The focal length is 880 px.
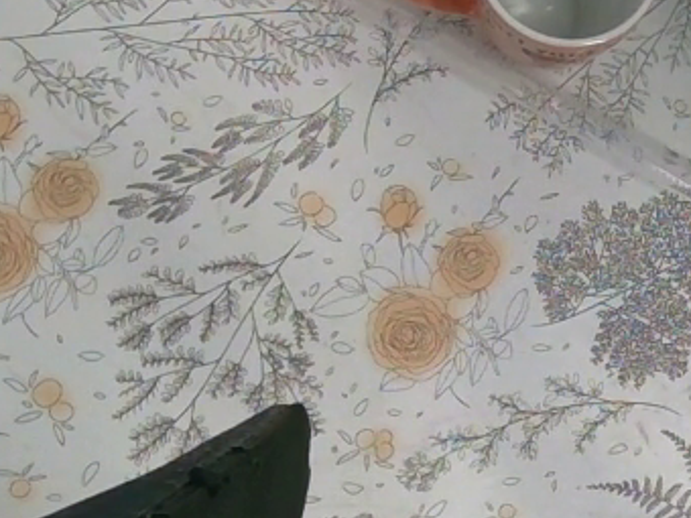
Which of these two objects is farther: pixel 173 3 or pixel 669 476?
pixel 173 3

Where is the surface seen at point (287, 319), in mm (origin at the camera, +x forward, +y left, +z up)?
(404, 24, -28)

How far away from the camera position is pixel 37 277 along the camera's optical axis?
0.41 metres

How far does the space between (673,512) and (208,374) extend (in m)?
0.22

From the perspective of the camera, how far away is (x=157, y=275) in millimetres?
410

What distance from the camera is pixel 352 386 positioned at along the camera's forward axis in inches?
15.75

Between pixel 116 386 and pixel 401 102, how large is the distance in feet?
0.58

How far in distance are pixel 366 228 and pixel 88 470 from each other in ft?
0.53

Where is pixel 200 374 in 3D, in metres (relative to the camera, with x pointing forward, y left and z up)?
(0.407, 0.062, -0.052)

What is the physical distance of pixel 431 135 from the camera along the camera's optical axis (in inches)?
15.84

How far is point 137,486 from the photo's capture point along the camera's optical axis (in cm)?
11.3

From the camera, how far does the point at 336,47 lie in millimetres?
408

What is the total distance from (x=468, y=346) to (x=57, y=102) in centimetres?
20.7

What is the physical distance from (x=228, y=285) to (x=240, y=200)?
3.8 centimetres

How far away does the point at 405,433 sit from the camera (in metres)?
0.40

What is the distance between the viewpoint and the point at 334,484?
399 millimetres

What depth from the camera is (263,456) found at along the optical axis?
129mm

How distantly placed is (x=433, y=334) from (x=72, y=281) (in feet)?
0.52

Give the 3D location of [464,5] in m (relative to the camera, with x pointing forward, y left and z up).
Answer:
(0.376, -0.051, 0.108)
